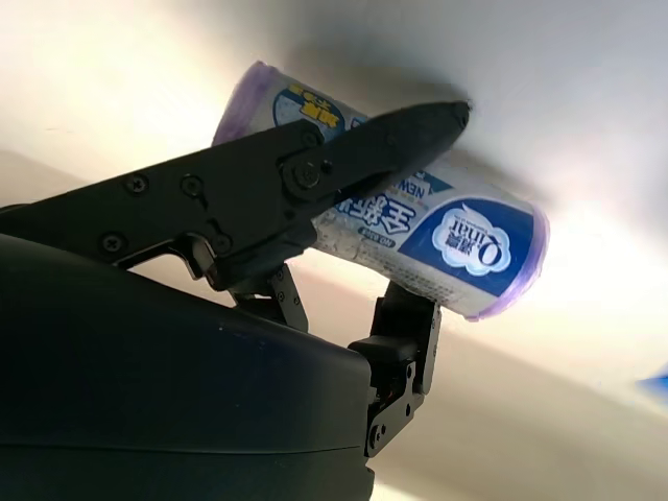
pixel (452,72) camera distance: 121 mm
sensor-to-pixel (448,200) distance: 117 mm
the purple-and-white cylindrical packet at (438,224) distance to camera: 116 mm
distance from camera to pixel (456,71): 120 mm
